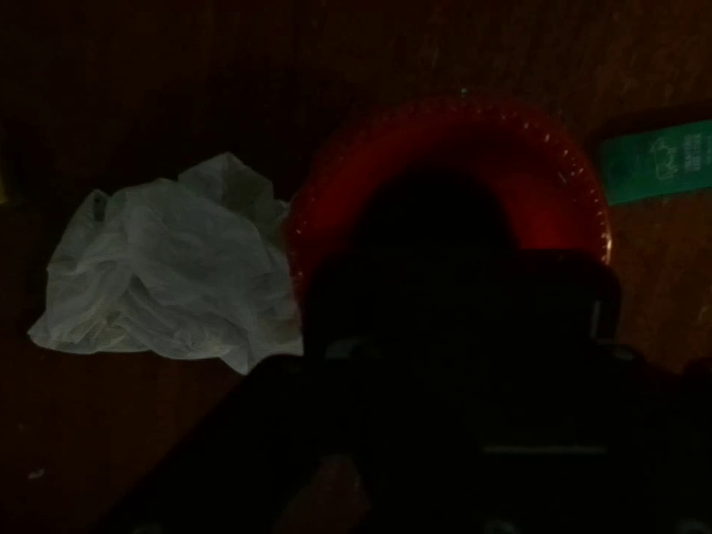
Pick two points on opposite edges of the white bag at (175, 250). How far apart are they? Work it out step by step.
True size ≈ 10.0 cm
Edge pixels: (163, 355), (185, 171)
Size in pixels = sqrt((185 - 163)^2 + (355 - 171)^2) = 185 px
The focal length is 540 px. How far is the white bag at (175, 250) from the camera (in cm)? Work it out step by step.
Depth = focal length * true size / size in pixels = 540 * 10.0 / 185 = 29.2 cm
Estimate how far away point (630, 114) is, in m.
0.273
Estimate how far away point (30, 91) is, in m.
0.267
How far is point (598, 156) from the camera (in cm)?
27.7
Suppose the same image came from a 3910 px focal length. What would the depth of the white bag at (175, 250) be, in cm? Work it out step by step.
Depth = focal length * true size / size in pixels = 3910 * 10.0 / 185 = 211.4 cm
